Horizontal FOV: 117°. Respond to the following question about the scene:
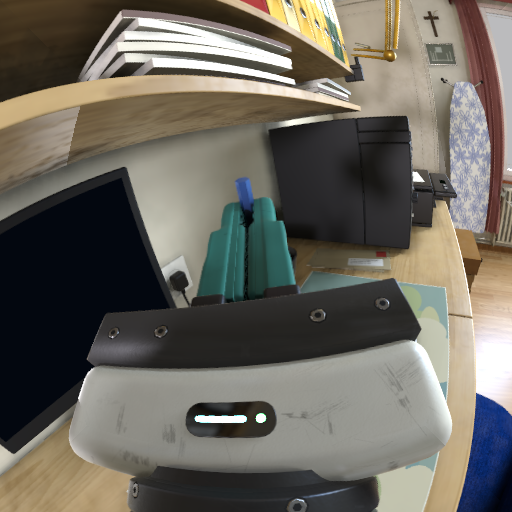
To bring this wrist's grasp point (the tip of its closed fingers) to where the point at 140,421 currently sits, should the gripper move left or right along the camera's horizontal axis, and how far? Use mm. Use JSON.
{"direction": "left", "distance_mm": 23}

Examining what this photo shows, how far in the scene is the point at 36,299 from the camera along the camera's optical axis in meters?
0.234

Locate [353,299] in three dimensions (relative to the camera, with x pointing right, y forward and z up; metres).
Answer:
(0.026, 0.063, -0.012)

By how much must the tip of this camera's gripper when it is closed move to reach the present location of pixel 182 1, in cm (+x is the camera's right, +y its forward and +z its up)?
(-7.4, 0.5, 24.5)

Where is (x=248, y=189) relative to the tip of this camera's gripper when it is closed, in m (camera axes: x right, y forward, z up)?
(-0.001, -0.019, 0.014)

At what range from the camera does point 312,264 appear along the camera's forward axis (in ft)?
2.301

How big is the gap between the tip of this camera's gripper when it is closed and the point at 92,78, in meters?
0.224

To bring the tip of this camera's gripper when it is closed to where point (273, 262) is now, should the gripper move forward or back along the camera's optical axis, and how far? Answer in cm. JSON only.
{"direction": "back", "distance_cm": 5.7}

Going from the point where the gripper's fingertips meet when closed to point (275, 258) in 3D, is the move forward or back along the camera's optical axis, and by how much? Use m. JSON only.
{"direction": "back", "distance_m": 0.056}

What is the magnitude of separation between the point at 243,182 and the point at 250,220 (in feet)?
0.079

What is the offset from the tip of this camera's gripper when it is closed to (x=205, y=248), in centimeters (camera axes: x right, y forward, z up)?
(-12.4, 47.0, -0.3)

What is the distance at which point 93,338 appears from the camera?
306 mm

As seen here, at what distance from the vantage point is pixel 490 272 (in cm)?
142.8

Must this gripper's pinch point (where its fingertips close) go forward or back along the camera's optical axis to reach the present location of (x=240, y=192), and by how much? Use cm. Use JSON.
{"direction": "back", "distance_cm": 1.9}

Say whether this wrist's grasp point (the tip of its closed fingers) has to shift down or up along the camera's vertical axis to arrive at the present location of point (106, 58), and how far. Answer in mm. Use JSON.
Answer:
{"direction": "up", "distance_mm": 148}

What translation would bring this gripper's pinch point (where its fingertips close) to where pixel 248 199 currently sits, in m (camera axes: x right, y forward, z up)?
(-0.001, -0.016, 0.009)

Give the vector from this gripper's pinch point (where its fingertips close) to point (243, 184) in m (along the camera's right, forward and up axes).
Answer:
(-0.004, -0.022, 0.016)

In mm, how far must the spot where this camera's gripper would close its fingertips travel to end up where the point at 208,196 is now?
487
